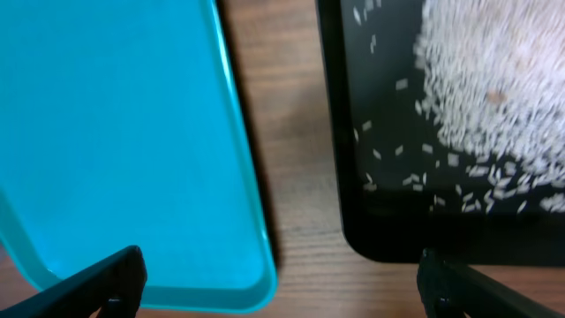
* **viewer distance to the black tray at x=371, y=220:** 20.6 cm
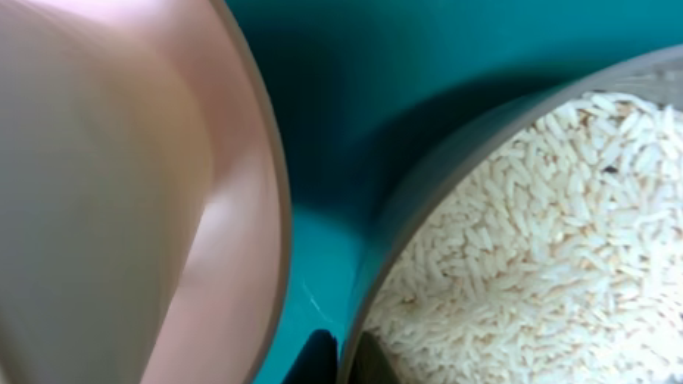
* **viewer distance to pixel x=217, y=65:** 11.5 cm
